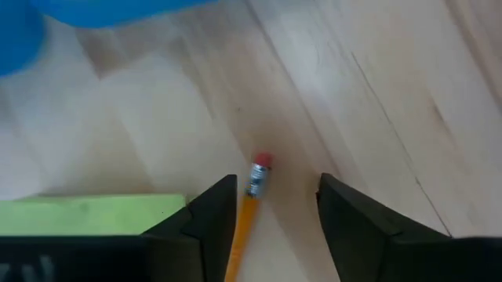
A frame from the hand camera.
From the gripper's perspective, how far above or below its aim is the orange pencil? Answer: Down by 0.003 m
